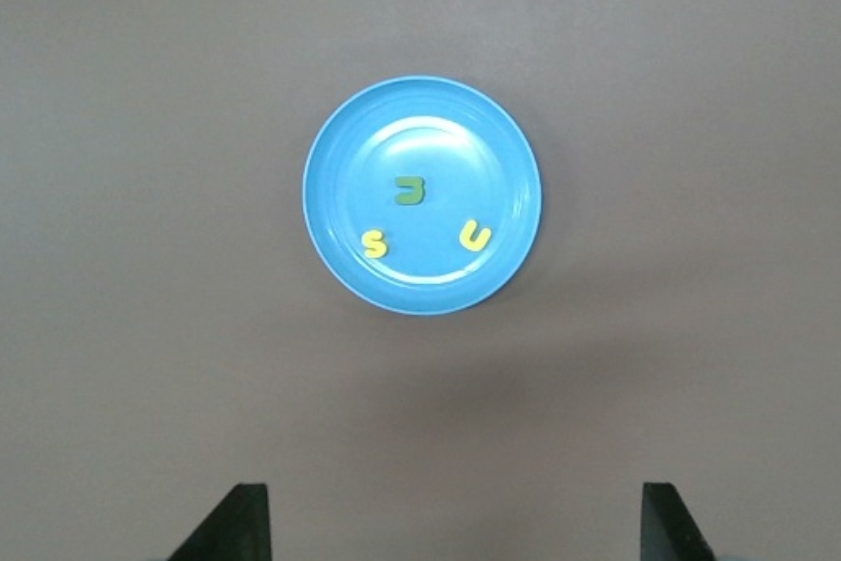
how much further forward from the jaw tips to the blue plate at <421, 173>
About 38.4 cm.

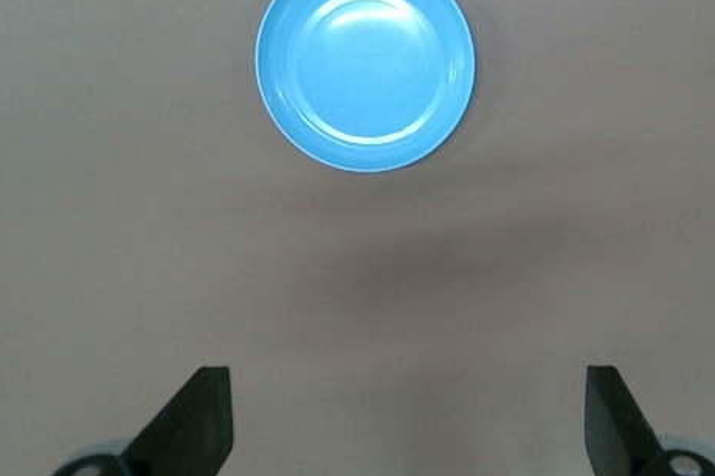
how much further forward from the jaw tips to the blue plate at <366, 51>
About 40.7 cm.

